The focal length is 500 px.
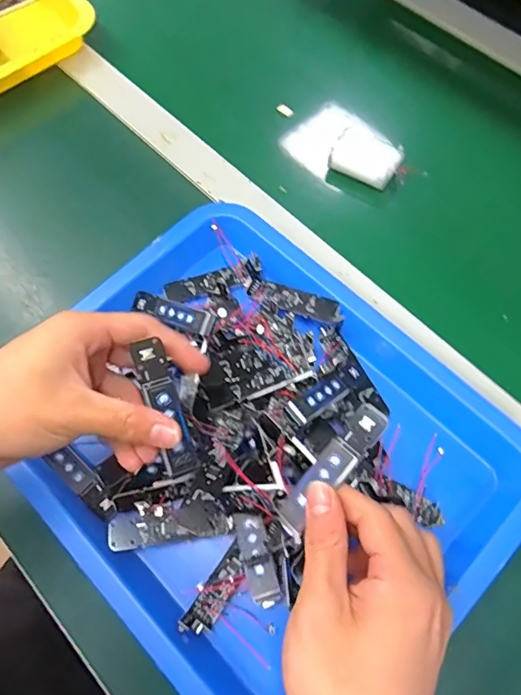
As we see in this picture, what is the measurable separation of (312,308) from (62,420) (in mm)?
206

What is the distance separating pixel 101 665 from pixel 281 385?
0.219 m

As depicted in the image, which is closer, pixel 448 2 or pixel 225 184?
pixel 225 184

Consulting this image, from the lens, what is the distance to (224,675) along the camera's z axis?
0.991 feet

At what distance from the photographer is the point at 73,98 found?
512 mm

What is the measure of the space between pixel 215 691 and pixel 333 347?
237mm

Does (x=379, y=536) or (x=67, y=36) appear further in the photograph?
(x=67, y=36)

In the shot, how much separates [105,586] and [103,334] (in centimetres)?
16.8

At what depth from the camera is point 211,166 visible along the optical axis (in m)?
0.471

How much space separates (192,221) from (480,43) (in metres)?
0.480

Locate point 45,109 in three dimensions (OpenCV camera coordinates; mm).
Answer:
(-220, -244, 515)

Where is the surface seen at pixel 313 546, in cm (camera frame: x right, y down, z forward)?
(2.5, 9.5, 23.9)

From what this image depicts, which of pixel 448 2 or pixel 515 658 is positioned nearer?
pixel 515 658

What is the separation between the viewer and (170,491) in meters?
0.338

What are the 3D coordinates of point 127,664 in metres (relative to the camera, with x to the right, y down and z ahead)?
(-0.090, 0.213, 0.338)

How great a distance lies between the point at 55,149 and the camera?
490 millimetres

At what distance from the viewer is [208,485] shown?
0.312 metres

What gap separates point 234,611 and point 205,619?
19 millimetres

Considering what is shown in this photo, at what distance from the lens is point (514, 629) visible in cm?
32.6

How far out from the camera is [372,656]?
0.659 ft

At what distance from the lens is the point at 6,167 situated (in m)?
0.483

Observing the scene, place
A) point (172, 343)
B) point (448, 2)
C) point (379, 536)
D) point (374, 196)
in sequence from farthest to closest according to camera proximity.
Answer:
point (448, 2), point (374, 196), point (172, 343), point (379, 536)

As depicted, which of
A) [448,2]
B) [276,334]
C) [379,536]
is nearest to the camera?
[379,536]
